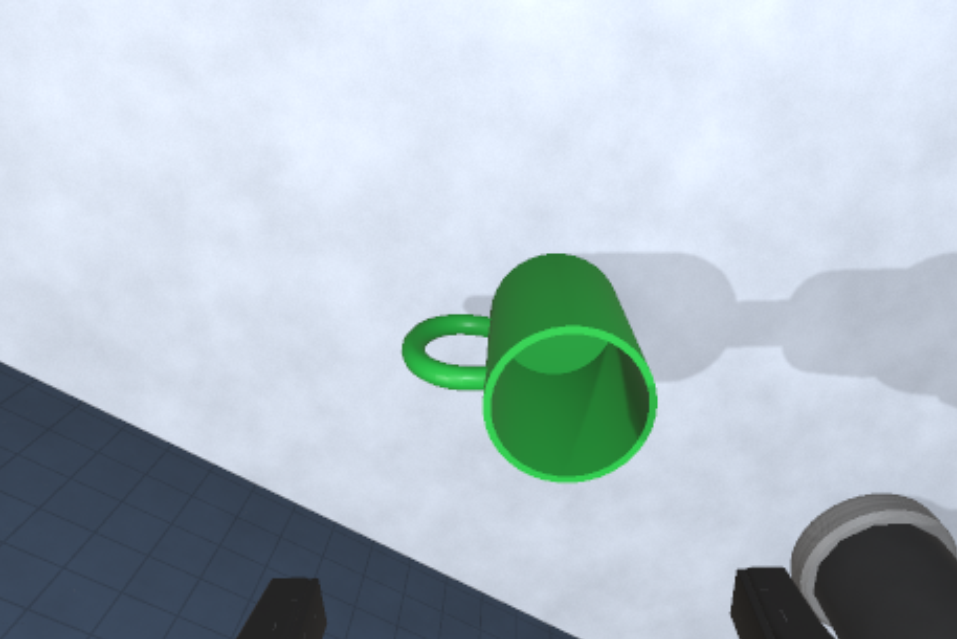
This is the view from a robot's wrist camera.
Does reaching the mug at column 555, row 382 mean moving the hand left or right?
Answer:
Right
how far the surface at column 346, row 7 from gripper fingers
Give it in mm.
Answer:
265 mm
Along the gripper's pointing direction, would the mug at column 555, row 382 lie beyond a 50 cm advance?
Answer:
No
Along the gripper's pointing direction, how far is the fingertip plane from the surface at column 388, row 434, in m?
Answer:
0.214 m
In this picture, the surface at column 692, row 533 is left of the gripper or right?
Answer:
Right
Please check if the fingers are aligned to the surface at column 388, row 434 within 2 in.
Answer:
No
